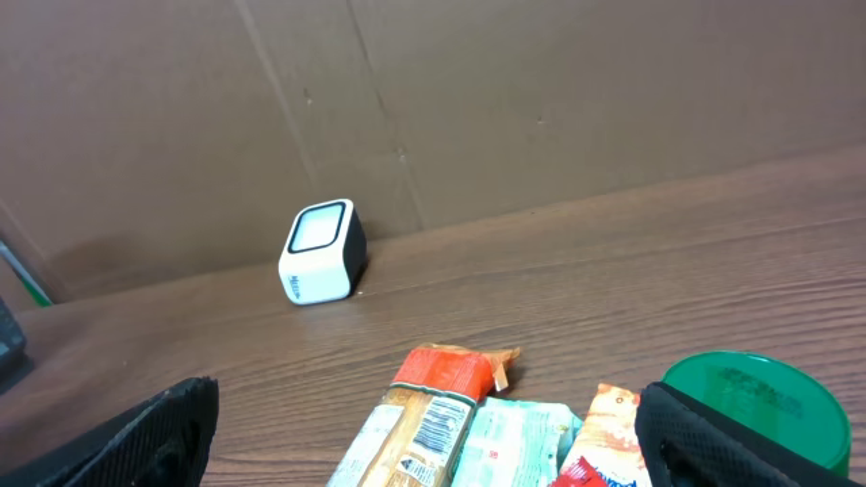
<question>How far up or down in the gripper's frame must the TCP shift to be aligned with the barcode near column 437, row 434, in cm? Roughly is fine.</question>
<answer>16 cm down</answer>
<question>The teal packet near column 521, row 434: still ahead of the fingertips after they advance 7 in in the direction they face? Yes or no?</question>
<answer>No</answer>
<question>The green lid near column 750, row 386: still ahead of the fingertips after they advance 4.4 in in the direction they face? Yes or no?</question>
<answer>No</answer>
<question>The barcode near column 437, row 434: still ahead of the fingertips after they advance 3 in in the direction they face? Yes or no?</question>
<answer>Yes</answer>
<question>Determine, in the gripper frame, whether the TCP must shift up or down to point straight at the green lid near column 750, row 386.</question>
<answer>Down</answer>
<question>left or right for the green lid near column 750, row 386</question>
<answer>Right</answer>
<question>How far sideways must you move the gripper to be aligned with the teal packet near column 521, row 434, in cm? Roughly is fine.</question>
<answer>6 cm right</answer>
